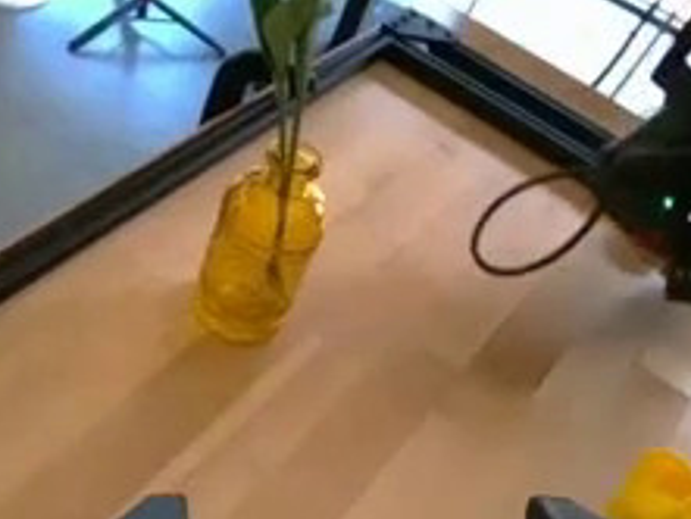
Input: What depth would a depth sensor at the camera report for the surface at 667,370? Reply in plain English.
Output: I'd say 0.776 metres.
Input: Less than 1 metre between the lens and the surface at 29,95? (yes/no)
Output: no
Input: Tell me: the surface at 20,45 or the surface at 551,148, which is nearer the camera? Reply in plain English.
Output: That's the surface at 551,148.
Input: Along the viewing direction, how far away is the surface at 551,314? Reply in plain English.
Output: It's about 0.779 metres away.
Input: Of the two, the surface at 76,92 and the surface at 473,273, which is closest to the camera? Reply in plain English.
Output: The closer one is the surface at 473,273.
